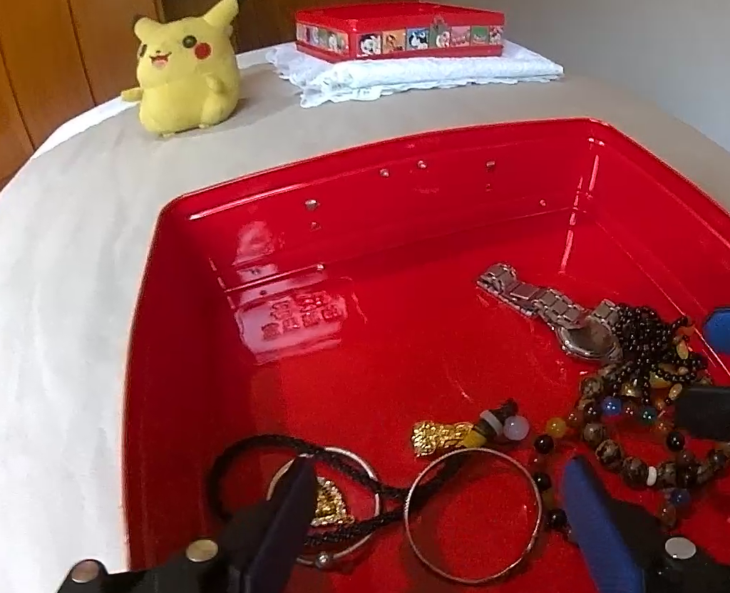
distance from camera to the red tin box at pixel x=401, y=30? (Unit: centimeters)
Roughly 47.4 cm.
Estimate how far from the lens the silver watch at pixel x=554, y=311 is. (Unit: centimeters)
The depth is 19.0 cm.
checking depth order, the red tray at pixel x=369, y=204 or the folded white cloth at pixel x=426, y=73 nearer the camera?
Going with the red tray.
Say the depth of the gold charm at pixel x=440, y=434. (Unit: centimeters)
The depth is 15.8 cm.
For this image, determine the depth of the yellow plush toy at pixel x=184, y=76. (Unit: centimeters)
It's 40.1 cm away.
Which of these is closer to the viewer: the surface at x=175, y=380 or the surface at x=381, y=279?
The surface at x=175, y=380, it seems.
